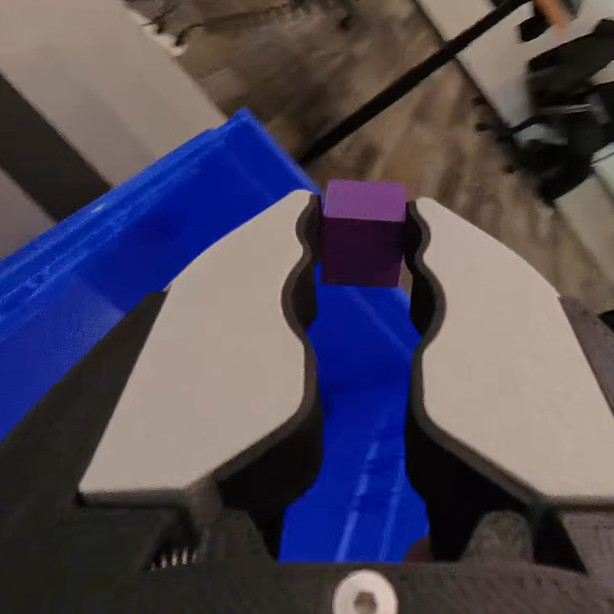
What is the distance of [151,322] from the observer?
0.092 metres

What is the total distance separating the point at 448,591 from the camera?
0.055 meters

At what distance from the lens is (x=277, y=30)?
2.203 meters

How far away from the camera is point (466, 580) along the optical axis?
0.181 feet

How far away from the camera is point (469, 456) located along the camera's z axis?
0.069 m

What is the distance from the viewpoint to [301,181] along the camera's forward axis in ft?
1.002

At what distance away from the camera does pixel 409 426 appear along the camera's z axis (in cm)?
7.7

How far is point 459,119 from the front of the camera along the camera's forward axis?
3.552 m

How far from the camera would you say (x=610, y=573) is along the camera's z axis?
58mm
